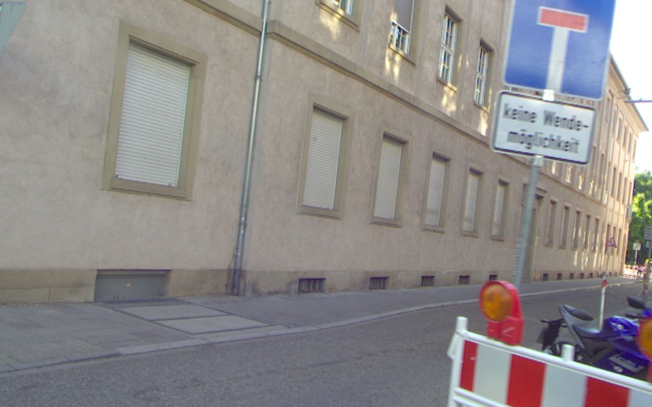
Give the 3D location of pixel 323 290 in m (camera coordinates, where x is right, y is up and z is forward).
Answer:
(-0.05, -1.88, 13.18)

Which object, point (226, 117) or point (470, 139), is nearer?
point (226, 117)

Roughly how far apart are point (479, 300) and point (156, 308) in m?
10.0

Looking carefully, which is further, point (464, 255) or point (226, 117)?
point (464, 255)

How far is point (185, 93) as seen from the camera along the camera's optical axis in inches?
402

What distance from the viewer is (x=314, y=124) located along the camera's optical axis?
41.8 ft

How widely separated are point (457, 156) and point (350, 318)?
9380 millimetres

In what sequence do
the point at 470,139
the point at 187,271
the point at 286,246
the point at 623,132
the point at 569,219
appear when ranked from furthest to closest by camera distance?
1. the point at 569,219
2. the point at 470,139
3. the point at 286,246
4. the point at 187,271
5. the point at 623,132

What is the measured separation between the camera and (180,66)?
10.1 metres

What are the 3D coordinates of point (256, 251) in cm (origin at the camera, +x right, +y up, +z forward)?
(-130, -88, 1123)

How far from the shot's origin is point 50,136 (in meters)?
8.26

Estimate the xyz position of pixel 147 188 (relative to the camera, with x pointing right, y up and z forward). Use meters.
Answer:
(-2.77, 0.21, 9.48)

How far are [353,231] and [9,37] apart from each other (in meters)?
8.57

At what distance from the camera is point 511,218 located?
76.5 ft

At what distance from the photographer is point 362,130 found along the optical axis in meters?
13.9

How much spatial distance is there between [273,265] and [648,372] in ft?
26.1

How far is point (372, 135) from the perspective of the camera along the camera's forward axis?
46.9ft

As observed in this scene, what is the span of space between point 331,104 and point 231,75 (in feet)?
8.89

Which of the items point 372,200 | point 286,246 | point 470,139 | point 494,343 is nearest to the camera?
point 494,343

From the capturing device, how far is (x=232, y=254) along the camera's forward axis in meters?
11.1

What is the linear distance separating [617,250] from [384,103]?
128 ft

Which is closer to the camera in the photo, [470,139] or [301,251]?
[301,251]

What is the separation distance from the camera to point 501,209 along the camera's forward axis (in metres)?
22.8
